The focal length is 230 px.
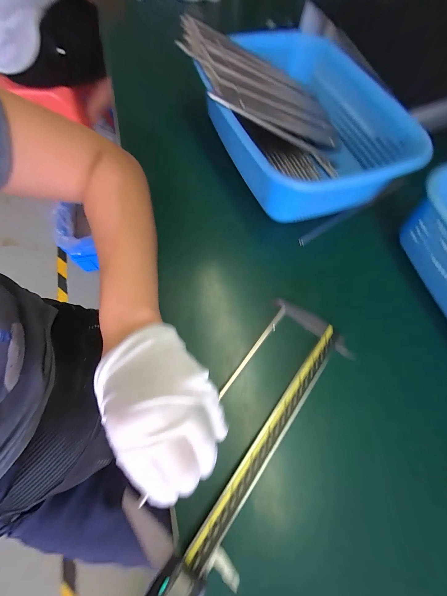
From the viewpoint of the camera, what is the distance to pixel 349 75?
315 mm

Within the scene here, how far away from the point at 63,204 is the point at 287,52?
892mm

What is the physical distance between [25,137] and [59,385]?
26.0 centimetres

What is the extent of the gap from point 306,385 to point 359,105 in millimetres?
375

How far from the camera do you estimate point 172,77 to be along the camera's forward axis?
0.311 m

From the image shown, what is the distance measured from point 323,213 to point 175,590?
353 millimetres

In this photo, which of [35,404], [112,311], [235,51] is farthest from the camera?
[235,51]

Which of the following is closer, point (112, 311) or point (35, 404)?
point (112, 311)

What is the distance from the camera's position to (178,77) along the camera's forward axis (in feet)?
0.999

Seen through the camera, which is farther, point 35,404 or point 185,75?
point 185,75

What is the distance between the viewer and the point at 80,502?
322 millimetres

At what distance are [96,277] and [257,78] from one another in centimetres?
99.3

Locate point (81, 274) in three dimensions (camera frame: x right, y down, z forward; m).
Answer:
(-0.627, -0.103, 1.032)

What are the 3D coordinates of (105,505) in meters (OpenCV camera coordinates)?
(-0.165, 0.291, 0.327)

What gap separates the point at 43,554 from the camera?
0.337 metres

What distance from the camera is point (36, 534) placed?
1.082 ft

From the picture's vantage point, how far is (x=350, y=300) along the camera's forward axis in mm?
464

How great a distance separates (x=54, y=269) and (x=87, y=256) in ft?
0.738

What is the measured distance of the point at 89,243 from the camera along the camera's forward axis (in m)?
0.830

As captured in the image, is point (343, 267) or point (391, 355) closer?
point (343, 267)

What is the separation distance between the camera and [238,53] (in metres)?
0.287

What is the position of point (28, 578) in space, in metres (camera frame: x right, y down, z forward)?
(-0.262, 0.377, 0.314)

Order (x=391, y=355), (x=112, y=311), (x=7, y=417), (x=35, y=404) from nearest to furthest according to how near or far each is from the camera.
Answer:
(x=112, y=311), (x=7, y=417), (x=35, y=404), (x=391, y=355)
